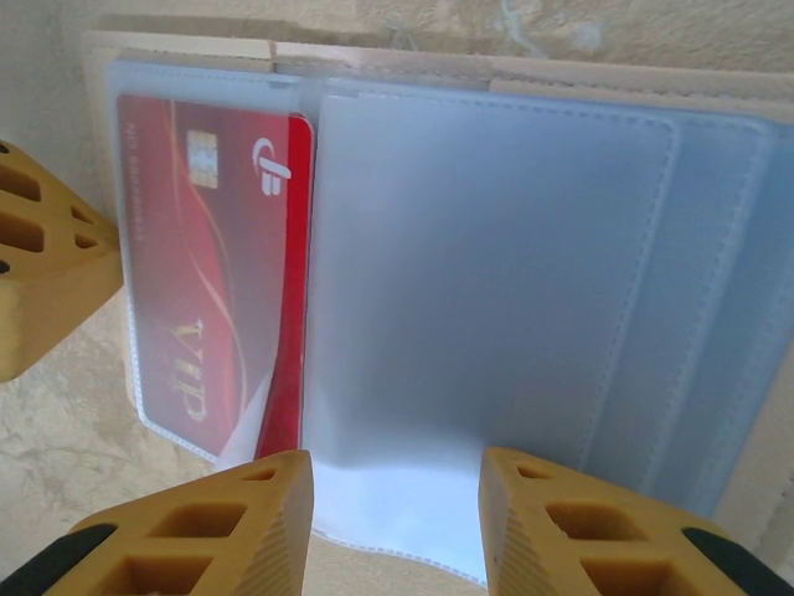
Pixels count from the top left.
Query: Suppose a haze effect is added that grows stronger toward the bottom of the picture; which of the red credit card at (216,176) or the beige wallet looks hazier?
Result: the beige wallet
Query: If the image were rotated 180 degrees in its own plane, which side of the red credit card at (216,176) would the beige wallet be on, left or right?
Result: left
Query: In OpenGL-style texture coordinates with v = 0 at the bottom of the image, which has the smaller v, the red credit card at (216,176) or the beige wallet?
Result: the beige wallet
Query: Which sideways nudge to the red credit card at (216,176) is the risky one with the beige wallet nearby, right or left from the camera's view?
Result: right
